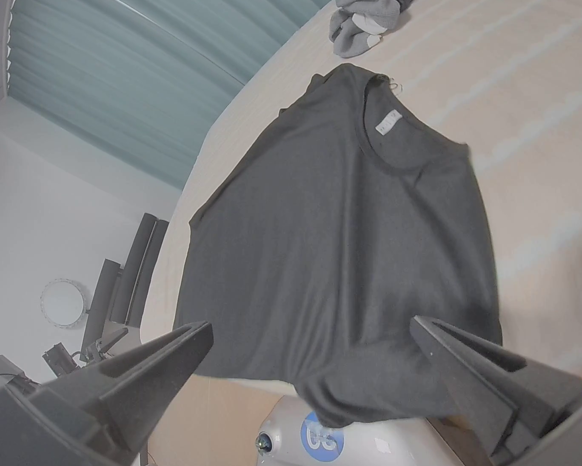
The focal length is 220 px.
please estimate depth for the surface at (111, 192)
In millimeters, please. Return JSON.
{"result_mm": 2008}

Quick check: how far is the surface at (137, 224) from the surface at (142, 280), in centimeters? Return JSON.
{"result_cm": 62.4}

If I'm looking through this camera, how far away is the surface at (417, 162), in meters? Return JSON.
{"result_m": 0.175}

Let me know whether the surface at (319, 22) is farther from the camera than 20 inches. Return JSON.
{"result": true}

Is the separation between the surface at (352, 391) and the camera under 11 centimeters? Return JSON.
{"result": false}

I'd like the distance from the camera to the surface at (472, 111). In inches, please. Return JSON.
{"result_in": 5.6}

